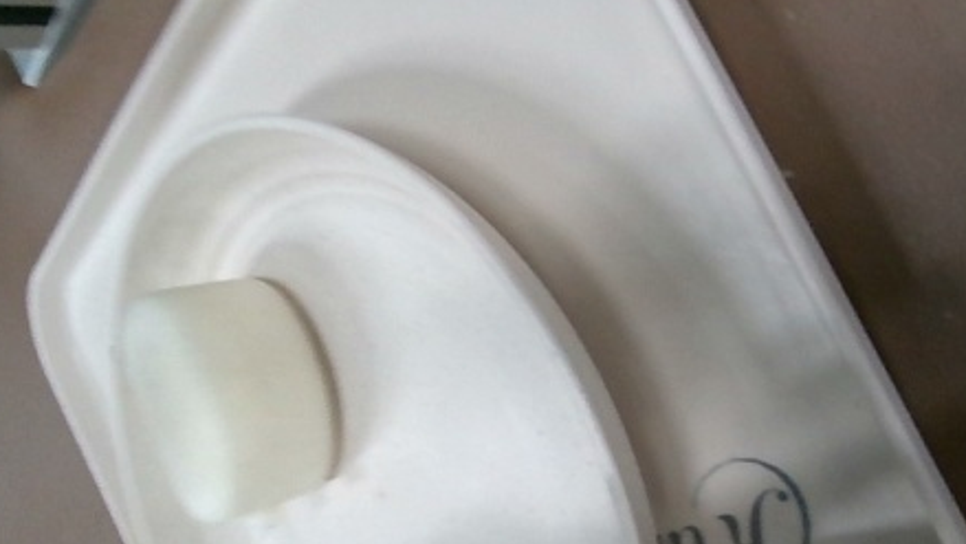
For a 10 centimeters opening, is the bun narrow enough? yes
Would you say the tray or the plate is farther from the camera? the plate
